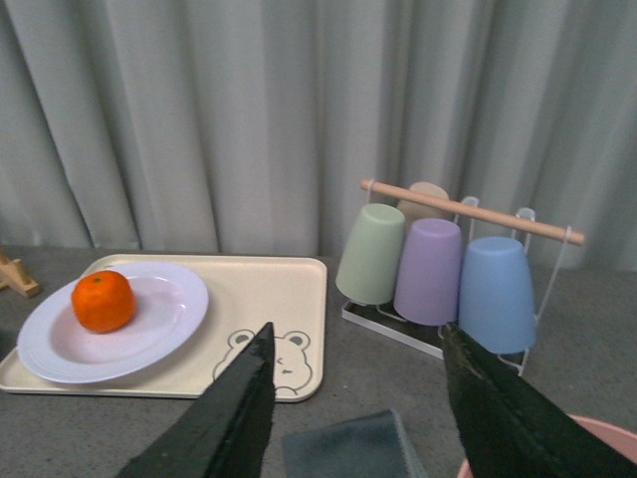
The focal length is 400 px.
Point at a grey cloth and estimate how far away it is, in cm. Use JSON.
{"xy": [370, 445], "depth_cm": 37.6}
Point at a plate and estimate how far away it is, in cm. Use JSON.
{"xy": [58, 349], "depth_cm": 47.5}
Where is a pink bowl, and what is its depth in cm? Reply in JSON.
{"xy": [622, 440], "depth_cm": 29.3}
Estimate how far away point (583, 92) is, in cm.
56.8
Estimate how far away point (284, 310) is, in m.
0.570
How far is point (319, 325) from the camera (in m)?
0.540
